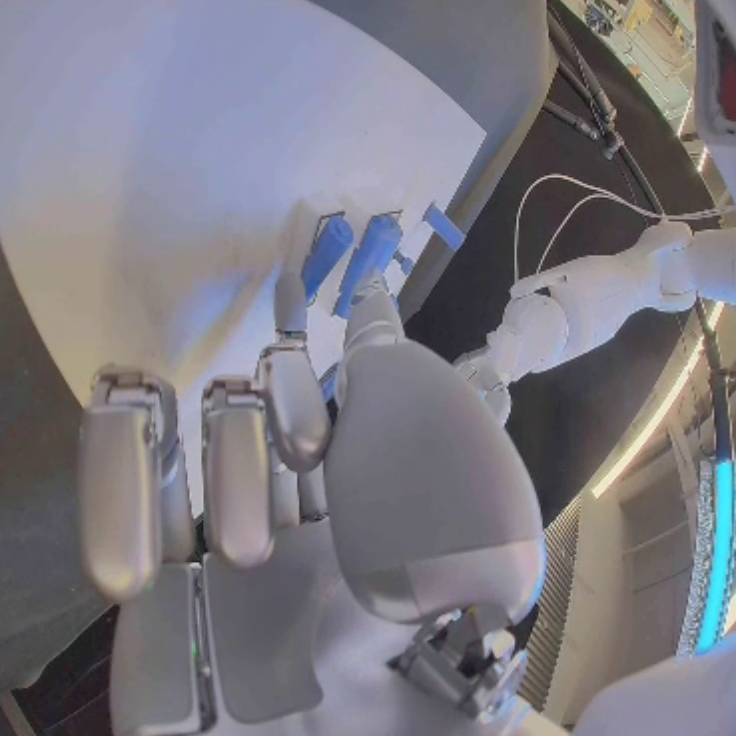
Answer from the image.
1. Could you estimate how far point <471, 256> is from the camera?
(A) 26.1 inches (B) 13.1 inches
A
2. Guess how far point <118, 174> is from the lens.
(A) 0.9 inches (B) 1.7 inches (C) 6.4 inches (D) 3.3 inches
B
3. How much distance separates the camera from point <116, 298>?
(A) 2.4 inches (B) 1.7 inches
A
